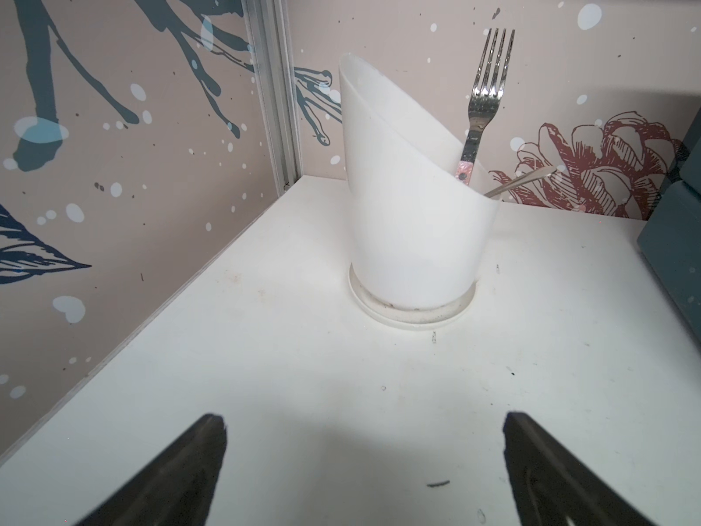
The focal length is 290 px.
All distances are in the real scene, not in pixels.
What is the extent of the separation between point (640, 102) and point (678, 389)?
0.322 m

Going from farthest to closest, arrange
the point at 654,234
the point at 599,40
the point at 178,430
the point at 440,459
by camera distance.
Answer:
1. the point at 599,40
2. the point at 654,234
3. the point at 178,430
4. the point at 440,459

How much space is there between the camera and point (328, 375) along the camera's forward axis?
0.223 meters

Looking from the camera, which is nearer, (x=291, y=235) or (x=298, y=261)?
(x=298, y=261)

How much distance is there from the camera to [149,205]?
1.057 ft

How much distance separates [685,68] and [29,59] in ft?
2.043

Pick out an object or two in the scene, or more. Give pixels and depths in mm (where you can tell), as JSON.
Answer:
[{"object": "white cutlery holder", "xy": [408, 228], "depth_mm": 177}, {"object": "fork", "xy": [484, 107]}]

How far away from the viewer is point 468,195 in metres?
0.164

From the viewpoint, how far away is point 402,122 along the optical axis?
0.772 ft

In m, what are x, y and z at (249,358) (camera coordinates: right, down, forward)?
(-0.079, 0.070, 0.238)

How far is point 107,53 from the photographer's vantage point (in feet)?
0.873

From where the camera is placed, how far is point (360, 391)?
213 mm

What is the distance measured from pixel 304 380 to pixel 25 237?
240 mm

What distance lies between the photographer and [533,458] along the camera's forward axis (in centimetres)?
7.7

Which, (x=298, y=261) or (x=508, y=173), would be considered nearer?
(x=298, y=261)

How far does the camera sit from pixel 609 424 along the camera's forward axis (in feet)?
0.619

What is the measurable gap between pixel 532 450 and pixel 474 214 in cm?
12.6

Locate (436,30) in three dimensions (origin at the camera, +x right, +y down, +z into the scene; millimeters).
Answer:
(110, -277, 365)
